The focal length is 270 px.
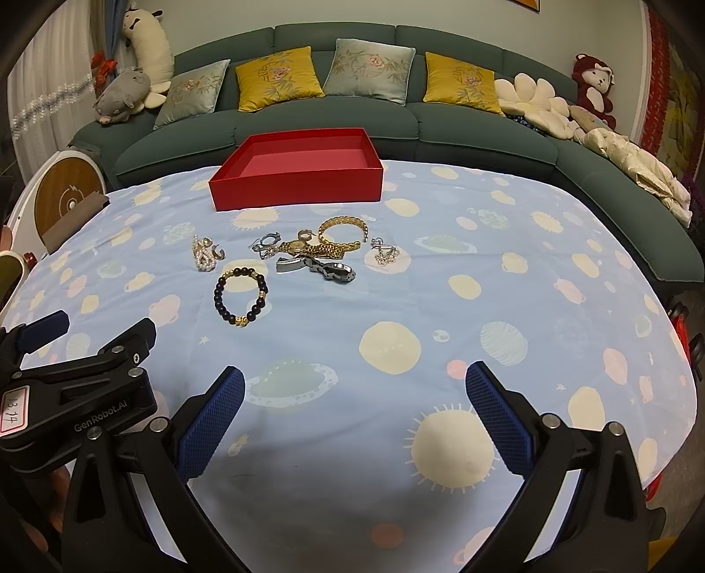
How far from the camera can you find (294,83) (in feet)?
3.335

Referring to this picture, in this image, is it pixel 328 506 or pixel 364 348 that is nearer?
pixel 328 506

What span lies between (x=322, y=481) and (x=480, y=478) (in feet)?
0.339

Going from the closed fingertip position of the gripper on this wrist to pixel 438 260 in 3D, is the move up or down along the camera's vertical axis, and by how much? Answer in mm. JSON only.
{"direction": "up", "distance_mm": 64}

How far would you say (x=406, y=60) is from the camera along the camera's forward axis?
100.5 centimetres

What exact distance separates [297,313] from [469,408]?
16.0 cm

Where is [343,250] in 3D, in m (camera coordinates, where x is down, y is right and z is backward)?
(-0.038, -0.010, -0.286)

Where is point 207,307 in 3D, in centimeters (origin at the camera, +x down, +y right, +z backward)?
(2.1, -13.8, -23.1)

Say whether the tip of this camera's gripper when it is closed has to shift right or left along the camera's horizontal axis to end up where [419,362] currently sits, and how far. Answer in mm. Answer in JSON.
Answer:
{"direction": "right", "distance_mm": 50}

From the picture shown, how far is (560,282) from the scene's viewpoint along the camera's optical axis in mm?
260

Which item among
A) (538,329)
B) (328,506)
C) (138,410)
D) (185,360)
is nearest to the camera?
(138,410)

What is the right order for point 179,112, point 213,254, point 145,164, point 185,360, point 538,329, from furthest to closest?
point 179,112 > point 145,164 > point 213,254 > point 538,329 > point 185,360

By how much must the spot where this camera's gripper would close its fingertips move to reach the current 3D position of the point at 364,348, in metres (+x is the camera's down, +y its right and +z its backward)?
(0.012, 0.008, -0.078)

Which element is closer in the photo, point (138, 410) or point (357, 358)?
point (138, 410)

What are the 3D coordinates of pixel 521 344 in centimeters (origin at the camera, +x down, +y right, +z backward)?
(5.2, 15.1, -20.6)

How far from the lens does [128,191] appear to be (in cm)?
43.7

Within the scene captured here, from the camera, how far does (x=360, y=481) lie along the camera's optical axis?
137mm

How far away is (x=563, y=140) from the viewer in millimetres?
932

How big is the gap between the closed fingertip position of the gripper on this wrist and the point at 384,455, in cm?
7.8

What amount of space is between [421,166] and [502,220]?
0.197m

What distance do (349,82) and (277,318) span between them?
1.308 metres

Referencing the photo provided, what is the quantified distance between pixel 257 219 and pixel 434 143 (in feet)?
2.745

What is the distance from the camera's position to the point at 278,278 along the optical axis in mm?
259

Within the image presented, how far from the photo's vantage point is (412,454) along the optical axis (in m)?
0.149

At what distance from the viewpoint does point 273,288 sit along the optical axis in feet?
0.823

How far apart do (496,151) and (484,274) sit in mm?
919

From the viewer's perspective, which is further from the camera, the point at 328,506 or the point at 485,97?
the point at 485,97
